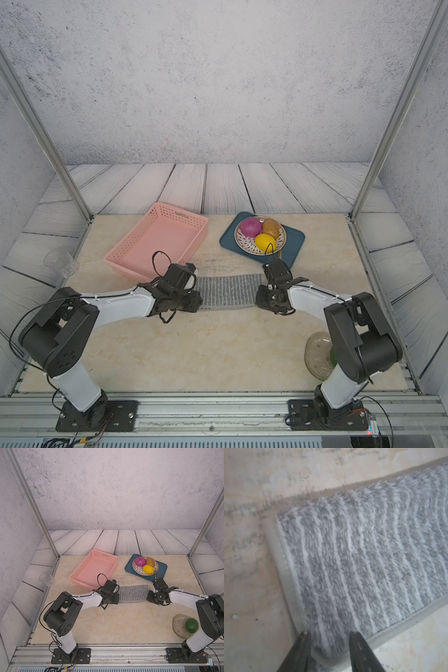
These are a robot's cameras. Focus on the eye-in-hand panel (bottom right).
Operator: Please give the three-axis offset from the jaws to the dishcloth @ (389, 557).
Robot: To bring the fingertips to the dishcloth @ (389, 557), the gripper must move 5.6 cm right, 3.5 cm up and 3.9 cm forward.
